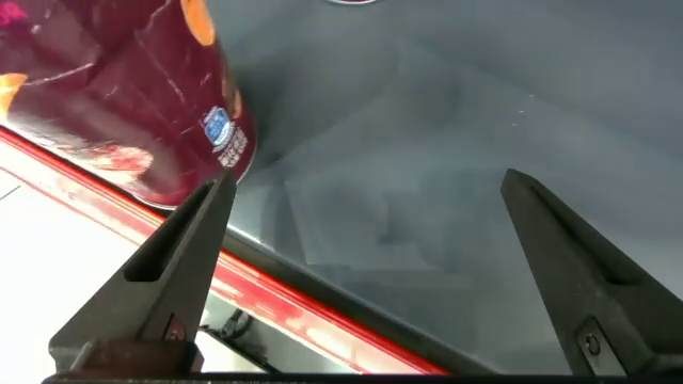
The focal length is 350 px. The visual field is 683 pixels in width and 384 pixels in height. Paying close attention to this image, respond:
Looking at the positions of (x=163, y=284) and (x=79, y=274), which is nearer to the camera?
(x=163, y=284)

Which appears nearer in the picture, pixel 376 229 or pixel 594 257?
pixel 594 257

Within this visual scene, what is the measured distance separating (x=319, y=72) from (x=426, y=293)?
0.115 meters

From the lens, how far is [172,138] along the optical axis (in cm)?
10.4

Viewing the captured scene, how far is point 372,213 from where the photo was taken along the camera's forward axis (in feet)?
0.499

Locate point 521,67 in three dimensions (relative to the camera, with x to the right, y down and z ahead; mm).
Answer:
(95, -67, 182)

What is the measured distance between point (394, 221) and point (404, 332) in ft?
0.148

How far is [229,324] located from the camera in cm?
89.8

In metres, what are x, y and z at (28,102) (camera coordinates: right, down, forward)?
(-0.064, -0.019, 0.072)

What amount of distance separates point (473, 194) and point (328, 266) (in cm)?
7.3

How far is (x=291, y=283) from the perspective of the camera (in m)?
0.144

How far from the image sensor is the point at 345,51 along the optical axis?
177mm

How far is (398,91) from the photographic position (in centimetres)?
17.2

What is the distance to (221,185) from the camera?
110mm

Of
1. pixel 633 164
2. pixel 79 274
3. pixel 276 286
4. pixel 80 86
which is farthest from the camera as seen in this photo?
pixel 79 274

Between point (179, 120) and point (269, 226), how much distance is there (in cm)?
6.1

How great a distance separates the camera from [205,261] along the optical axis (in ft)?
0.314

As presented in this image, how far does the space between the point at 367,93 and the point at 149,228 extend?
11.7 centimetres

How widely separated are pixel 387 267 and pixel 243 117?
0.084 meters

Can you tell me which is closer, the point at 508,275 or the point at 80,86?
the point at 80,86

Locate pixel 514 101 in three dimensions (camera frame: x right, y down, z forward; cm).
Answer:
(8.8, -4.7, 17.5)

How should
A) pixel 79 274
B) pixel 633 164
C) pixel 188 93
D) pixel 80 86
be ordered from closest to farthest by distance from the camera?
1. pixel 80 86
2. pixel 188 93
3. pixel 633 164
4. pixel 79 274

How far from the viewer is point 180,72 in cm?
9.2
